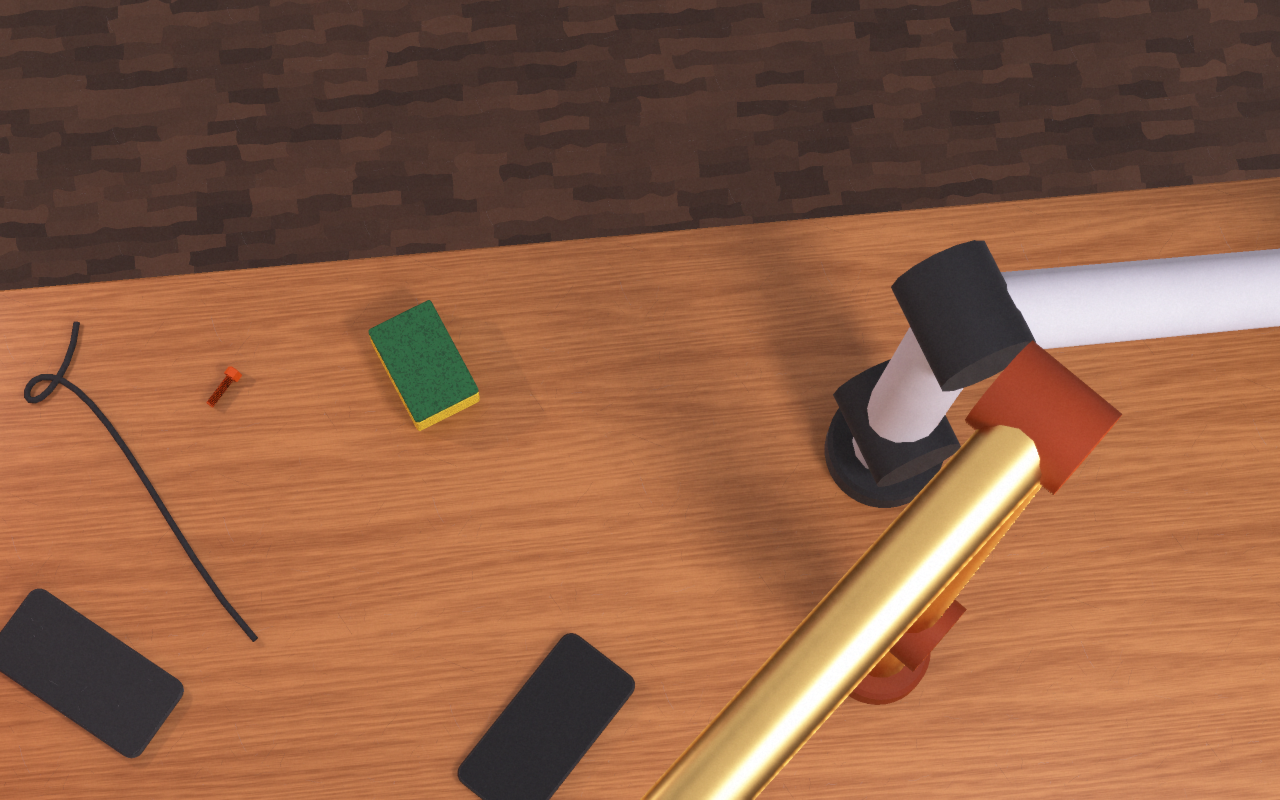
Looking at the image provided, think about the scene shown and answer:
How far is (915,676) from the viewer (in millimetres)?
2076

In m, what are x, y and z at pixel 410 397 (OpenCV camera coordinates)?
(-0.194, -0.002, 2.132)

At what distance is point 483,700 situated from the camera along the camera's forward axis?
2098mm

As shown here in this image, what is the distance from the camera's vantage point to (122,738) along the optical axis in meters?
2.074

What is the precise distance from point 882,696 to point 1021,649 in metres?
0.135

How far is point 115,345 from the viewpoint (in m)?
2.174

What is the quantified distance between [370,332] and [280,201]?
1007mm

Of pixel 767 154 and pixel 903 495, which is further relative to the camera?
pixel 767 154

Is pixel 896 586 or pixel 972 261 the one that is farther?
pixel 972 261

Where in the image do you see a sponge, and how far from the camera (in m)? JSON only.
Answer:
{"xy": [424, 365], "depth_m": 2.140}

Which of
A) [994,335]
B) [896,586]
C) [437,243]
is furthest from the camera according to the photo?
[437,243]

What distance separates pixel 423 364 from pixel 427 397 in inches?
1.16

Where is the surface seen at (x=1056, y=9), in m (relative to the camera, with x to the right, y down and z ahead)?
(0.530, -0.497, 3.208)

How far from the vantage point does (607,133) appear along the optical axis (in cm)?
314.7

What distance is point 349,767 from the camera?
2.080 metres

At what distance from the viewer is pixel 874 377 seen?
2.036 meters

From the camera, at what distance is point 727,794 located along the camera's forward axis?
57.46 inches

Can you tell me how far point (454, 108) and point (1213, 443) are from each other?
128.3 cm
